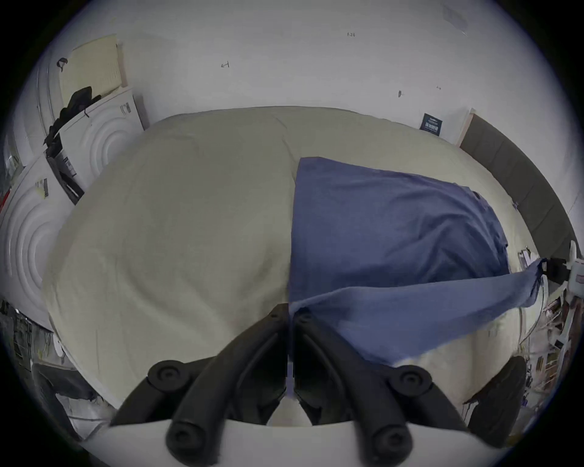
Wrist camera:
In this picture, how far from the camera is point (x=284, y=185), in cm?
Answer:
30.6cm.
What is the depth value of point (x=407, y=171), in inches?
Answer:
14.7in.
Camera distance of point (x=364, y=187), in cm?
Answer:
31.2cm.
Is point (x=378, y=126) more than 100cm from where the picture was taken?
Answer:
No.
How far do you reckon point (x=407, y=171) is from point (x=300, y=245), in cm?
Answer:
37.4cm.
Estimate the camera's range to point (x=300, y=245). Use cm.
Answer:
23.3cm.
